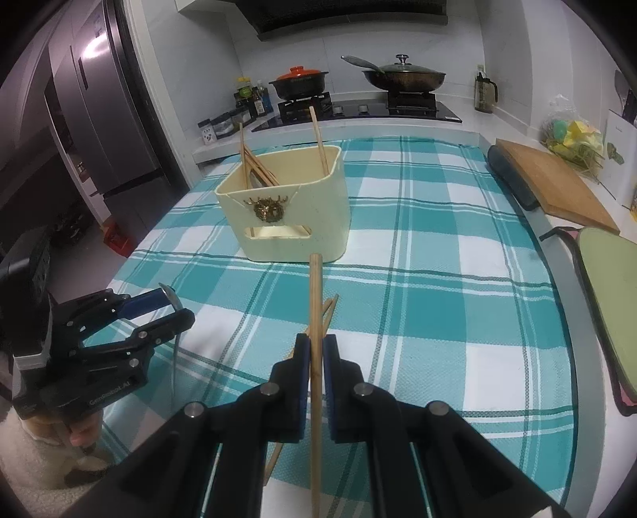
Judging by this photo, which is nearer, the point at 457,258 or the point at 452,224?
the point at 457,258

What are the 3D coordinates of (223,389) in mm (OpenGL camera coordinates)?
(-102, -127, -239)

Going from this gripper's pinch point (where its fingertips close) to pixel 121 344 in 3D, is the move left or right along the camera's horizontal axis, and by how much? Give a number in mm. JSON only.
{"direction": "left", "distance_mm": 130}

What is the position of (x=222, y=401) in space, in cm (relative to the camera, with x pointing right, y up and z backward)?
(-10.0, -13.8, -22.9)

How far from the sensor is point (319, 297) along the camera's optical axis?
0.457ft

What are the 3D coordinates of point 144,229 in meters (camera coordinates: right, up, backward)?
(-1.059, 0.287, -1.243)

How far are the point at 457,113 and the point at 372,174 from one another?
58.2 cm

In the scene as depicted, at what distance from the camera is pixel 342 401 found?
0.241 feet

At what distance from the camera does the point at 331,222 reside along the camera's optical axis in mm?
295

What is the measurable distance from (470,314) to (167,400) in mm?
378

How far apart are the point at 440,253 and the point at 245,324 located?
10.94 inches

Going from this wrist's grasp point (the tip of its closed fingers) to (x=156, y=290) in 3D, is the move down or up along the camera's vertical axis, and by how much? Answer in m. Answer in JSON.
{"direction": "up", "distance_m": 0.024}

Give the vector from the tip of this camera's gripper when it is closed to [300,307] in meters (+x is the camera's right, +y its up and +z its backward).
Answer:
(-0.018, -0.003, -0.168)

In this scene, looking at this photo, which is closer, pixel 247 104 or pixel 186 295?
pixel 186 295

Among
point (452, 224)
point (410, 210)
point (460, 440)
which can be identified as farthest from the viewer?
point (410, 210)

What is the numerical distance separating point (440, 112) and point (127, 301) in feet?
3.21

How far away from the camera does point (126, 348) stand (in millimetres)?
120

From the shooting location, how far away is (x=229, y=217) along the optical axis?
12.30 inches

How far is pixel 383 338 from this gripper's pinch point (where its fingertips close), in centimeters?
14.2

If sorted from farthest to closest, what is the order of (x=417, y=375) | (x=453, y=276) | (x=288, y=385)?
1. (x=453, y=276)
2. (x=417, y=375)
3. (x=288, y=385)

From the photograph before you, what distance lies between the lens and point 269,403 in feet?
0.23

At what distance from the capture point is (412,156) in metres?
0.52

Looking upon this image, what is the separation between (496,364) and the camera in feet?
0.63

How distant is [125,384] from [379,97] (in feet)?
4.27

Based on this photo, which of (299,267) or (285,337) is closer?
(285,337)

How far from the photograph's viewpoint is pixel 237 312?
31.0 cm

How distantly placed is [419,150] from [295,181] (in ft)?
1.28
